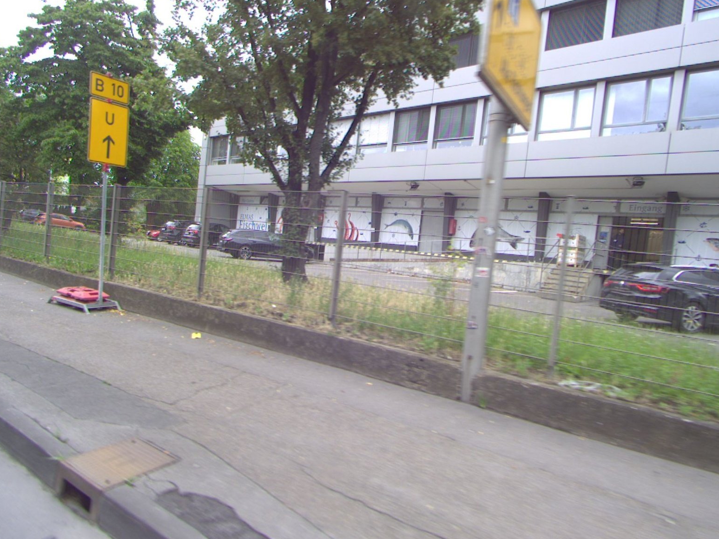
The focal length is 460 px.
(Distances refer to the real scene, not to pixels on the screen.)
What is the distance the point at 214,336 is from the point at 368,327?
225 centimetres

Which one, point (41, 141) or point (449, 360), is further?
point (41, 141)

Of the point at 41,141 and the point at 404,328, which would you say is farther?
the point at 41,141

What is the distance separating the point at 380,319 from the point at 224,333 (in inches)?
85.3

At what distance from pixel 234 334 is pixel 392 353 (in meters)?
2.42

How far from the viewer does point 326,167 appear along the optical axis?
26.9 ft

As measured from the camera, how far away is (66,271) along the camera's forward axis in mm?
9092

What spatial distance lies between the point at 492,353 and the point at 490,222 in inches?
51.6

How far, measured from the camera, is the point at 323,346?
17.3 feet

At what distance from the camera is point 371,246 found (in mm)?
27454

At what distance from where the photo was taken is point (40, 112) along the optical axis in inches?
522

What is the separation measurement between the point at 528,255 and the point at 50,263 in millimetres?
15697

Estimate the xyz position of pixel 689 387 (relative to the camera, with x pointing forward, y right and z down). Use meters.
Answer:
(3.87, 2.83, 0.98)

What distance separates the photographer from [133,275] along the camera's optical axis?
8253mm

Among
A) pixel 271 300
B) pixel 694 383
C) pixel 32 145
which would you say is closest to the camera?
pixel 694 383

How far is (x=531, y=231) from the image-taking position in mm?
21345

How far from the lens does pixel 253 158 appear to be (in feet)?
28.8

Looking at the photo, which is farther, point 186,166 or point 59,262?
point 186,166

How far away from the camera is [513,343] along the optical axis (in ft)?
15.6

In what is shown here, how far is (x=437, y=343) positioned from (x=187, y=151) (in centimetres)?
5515

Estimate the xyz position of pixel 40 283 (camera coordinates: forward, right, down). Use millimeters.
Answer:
(9312, -6402, 281)

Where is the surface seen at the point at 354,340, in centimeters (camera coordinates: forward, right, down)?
(506, -5, 76)

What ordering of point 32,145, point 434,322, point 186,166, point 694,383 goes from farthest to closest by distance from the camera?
point 186,166 > point 32,145 > point 434,322 > point 694,383
